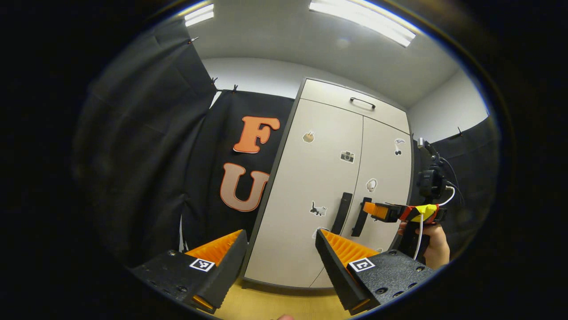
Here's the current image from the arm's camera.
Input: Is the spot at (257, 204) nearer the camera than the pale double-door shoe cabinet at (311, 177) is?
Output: no
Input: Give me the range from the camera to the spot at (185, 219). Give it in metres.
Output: Looks like 0.770 m.
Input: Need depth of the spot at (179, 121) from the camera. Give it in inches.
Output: Maybe 25.8 in.
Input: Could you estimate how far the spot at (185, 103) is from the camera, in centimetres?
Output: It's 65.9 cm away.
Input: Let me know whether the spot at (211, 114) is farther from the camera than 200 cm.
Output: no
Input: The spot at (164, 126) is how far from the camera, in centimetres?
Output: I'd estimate 53.3 cm.
